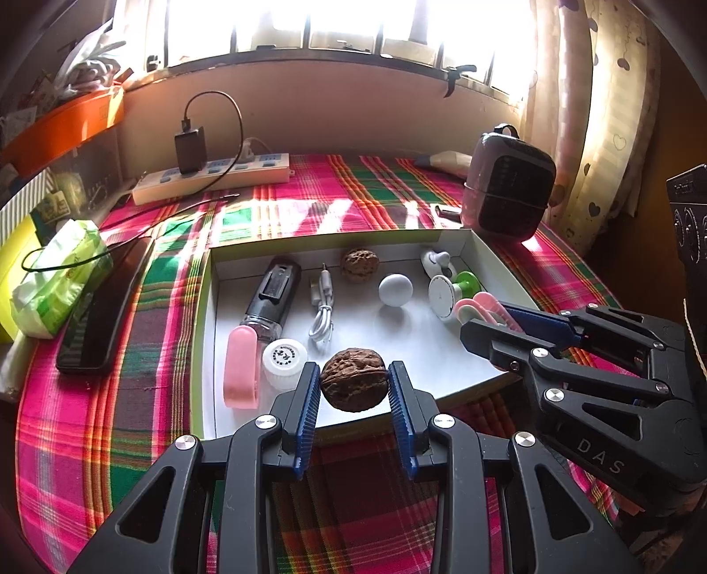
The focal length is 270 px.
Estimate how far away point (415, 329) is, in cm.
19.8
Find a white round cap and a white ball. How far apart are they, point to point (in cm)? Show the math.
White round cap: at (284, 356), depth ≈ 14.9 cm
White ball: at (395, 289), depth ≈ 19.8 cm
Difference in the image plane ≈ 8.0 cm
Depth difference = 19.8 - 14.9 = 4.9 cm
Straight-line distance = √(difference in the image plane² + depth difference²) = √(8.0² + 4.9²) = 9.4 cm
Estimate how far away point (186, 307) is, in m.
0.188
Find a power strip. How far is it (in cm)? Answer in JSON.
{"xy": [212, 180], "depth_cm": 31.9}
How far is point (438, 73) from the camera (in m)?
0.399
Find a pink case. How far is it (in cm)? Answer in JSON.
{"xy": [241, 367], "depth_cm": 13.6}
